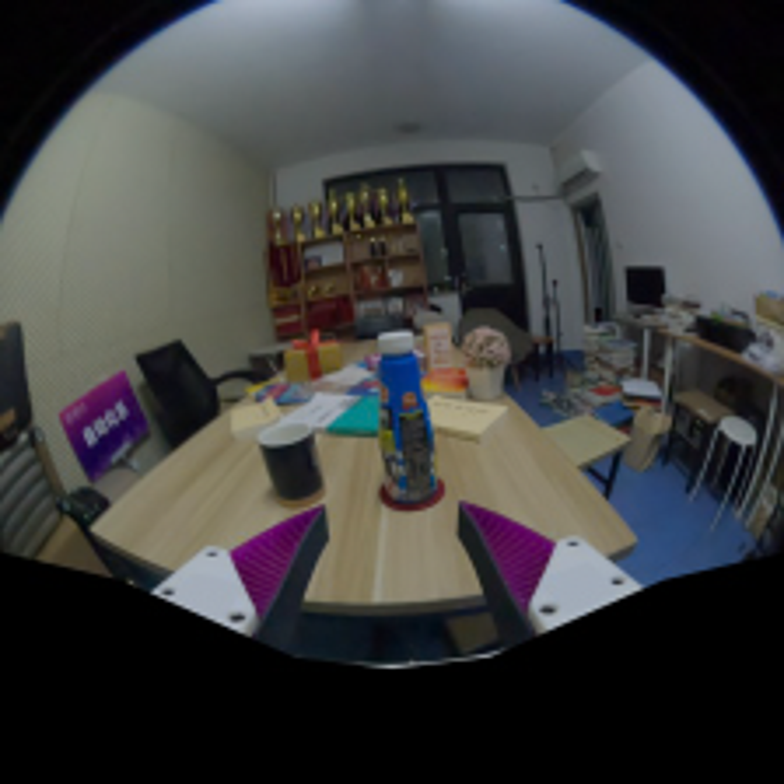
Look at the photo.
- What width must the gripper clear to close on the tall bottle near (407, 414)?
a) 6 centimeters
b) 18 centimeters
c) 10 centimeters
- a
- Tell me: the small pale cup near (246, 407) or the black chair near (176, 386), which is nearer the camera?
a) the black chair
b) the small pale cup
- b
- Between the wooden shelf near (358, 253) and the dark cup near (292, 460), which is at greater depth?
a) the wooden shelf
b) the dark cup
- a
